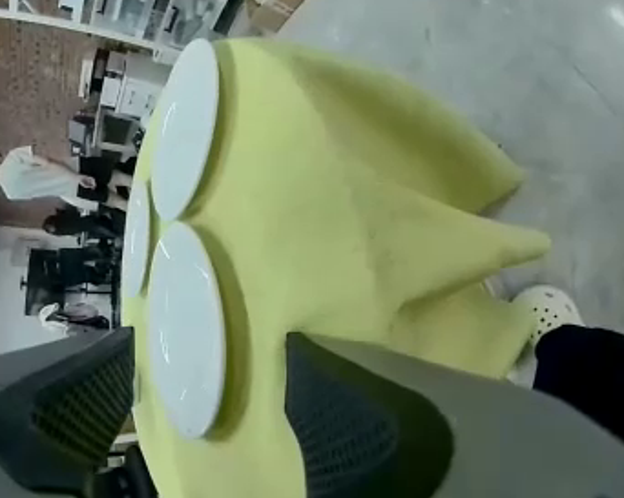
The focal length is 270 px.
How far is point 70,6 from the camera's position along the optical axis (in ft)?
2.819

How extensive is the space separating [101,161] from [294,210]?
2148mm

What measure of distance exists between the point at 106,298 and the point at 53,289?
3.158 feet

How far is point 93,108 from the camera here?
1.909 metres

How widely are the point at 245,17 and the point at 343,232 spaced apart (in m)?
1.800

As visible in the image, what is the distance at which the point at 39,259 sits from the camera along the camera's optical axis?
3.174m

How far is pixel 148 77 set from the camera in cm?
156.9

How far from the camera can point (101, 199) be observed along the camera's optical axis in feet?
5.408

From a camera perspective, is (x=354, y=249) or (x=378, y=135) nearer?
(x=354, y=249)

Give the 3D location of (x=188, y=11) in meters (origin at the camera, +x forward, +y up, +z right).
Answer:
(1.144, 1.390, -0.615)

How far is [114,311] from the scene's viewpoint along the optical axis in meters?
3.960

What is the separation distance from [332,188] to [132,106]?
7.831 ft

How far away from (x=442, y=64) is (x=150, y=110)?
6.861ft

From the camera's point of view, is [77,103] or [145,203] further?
[77,103]

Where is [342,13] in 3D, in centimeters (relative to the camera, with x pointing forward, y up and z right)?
(85.8, 85.6, 18.1)

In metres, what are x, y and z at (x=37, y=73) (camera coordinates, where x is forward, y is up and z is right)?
(1.318, 1.550, -2.342)

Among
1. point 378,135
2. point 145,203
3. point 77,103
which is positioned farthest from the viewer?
point 77,103

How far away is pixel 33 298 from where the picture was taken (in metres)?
3.018

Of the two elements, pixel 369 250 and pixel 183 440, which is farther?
pixel 183 440

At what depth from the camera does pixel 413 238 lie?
0.350ft

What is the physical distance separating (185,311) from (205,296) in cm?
3.4

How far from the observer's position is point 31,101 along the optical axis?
4.927ft

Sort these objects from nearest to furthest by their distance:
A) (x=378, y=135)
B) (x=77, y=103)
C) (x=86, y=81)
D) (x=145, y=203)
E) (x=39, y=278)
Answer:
(x=378, y=135) → (x=145, y=203) → (x=86, y=81) → (x=77, y=103) → (x=39, y=278)
